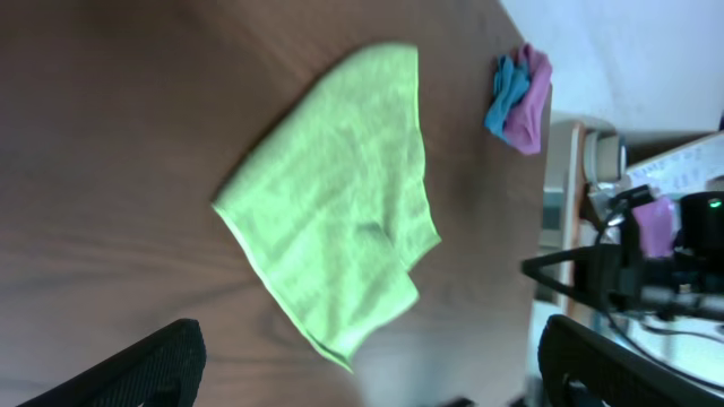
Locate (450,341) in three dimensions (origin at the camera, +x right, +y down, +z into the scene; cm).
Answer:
(14.0, 22.2, 59.3)

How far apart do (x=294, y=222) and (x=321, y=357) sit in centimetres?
15.0

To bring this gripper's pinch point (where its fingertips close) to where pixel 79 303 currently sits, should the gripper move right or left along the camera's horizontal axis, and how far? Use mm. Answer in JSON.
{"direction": "left", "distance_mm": 174}

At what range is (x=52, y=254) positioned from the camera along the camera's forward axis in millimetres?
213

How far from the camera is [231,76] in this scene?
294mm

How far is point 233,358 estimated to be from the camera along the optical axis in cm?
30.3

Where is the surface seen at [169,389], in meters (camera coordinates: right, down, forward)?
(-0.045, 0.043, 0.084)

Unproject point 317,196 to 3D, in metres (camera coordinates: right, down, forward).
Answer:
(-0.046, -0.008, 0.364)

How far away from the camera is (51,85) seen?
8.28 inches

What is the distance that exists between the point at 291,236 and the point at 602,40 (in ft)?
2.820

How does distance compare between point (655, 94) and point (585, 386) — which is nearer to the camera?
point (585, 386)

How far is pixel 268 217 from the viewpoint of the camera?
1.034 ft

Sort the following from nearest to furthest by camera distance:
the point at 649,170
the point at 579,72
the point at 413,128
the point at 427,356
the point at 413,128 → the point at 427,356 → the point at 579,72 → the point at 649,170

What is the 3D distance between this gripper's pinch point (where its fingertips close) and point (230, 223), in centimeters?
21.6

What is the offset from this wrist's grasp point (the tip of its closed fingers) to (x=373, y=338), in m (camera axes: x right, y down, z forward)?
(0.012, 0.128, 0.347)

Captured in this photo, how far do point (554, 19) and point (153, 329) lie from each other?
0.884 m

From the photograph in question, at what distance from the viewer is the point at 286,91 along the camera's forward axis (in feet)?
1.098

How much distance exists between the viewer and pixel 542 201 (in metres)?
0.940

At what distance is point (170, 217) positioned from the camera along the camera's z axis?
0.263 metres

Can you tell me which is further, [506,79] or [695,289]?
[506,79]

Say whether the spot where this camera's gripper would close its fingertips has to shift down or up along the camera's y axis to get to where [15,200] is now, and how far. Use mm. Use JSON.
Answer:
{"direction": "up", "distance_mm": 36}

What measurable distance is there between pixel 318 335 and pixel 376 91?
27.3 centimetres

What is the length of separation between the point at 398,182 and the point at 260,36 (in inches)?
9.23

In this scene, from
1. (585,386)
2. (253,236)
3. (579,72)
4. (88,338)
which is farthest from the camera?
(579,72)

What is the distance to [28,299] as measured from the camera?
0.677 feet

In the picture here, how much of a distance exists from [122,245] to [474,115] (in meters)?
0.551

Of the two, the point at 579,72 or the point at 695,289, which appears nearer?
the point at 695,289
